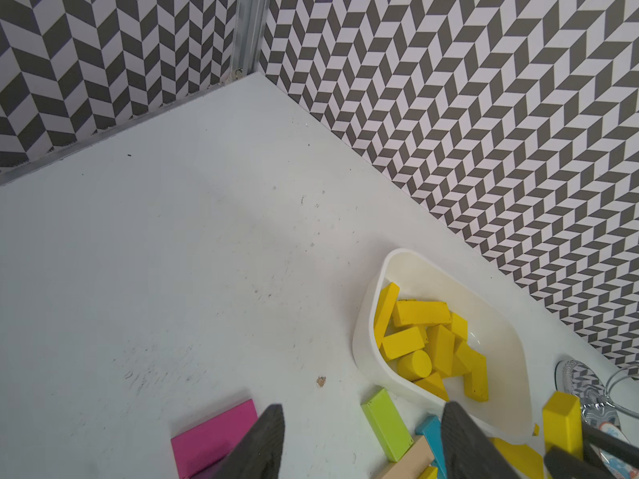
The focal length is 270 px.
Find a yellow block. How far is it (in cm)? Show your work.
Pixel: (562, 424)
Edges: (543, 426), (581, 425)
Apparent size = √((581 − 543)² + (426 − 425)²) = 38 px
Physical size ≈ 2.5 cm
Depth = focal length × physical size / apparent size = 270 × 2.5 / 38 = 17.8 cm
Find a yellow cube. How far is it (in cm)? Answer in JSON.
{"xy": [475, 380], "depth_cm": 37.6}
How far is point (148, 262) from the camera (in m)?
0.26
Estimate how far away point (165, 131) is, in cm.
33.8
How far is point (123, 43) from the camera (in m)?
0.30
